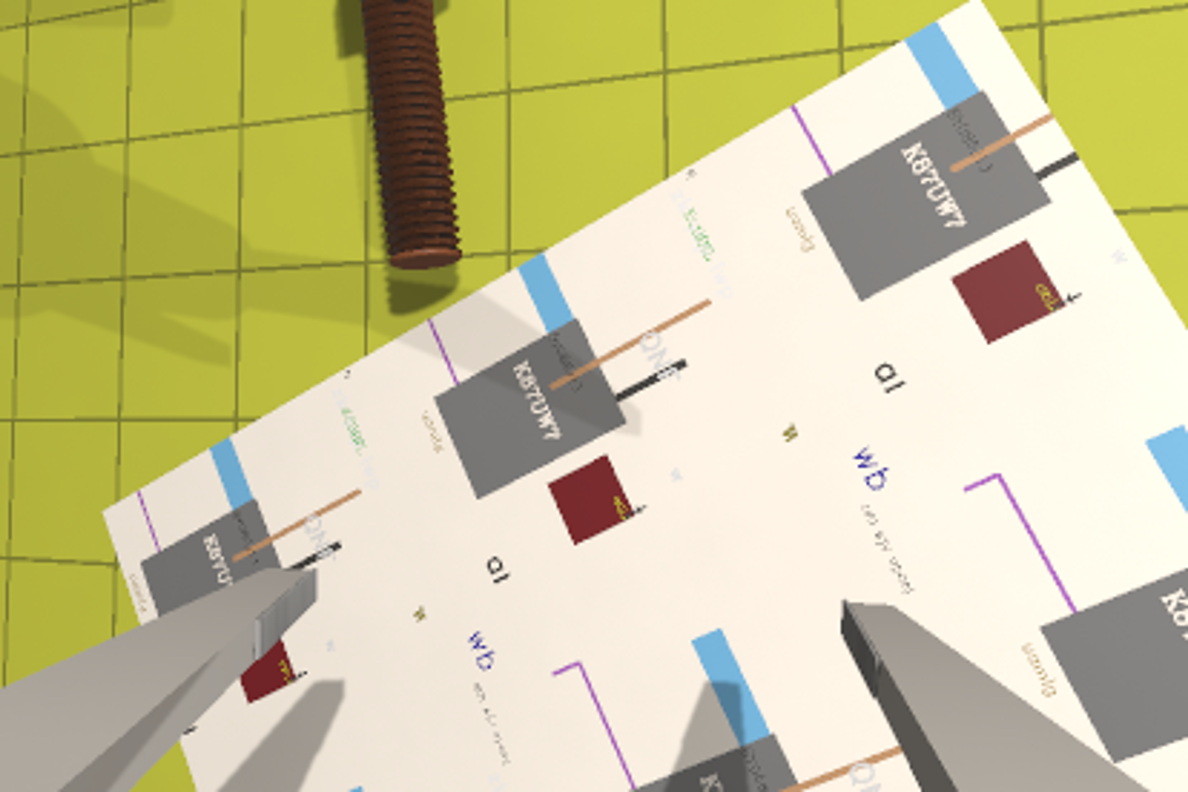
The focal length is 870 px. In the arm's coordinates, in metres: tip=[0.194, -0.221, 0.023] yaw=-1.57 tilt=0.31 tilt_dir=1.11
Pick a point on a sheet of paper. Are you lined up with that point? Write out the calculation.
Sheet of paper: at (710, 515)
Where the gripper would land: (687, 528)
Offset right in the image ~ 0.006 m
Offset up in the image ~ 0.004 m
Image right, in the arm's axes = (cos(yaw), sin(yaw)) = (cos(-1.57), sin(-1.57)) = (0.001, -1.000)
Image up, in the arm's axes = (-sin(yaw), cos(yaw)) = (1.000, 0.001)
Move = offset right * image right + offset up * image up = 0.006 * (0.001, -1.000) + 0.004 * (1.000, 0.001) = (0.004, -0.006) m
Target = tip + move = (0.194, -0.221) + (0.004, -0.006) = (0.198, -0.227) m
Length of the move = sqrt(0.004**2 + (-0.006)**2) = 0.007 m
Lined up (within 0.02 m)? 0.007 < 0.02, so yes
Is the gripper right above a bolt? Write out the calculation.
Bolt: at (403, 58)
Where the gripper would land: (687, 528)
Offset right in the image ~ -0.077 m
Offset up in the image ~ 0.118 m
Image right, in the arm's axes = (cos(yaw), sin(yaw)) = (cos(-1.57), sin(-1.57)) = (0.001, -1.000)
Image up, in the arm's axes = (-sin(yaw), cos(yaw)) = (1.000, 0.001)
Move = offset right * image right + offset up * image up = -0.077 * (0.001, -1.000) + 0.118 * (1.000, 0.001) = (0.118, 0.077) m
Target = tip + move = (0.194, -0.221) + (0.118, 0.077) = (0.312, -0.144) m
Length of the move = sqrt(0.118**2 + 0.077**2) = 0.141 m
Lined up (within 0.02 m)? 0.141 >= 0.02, so no
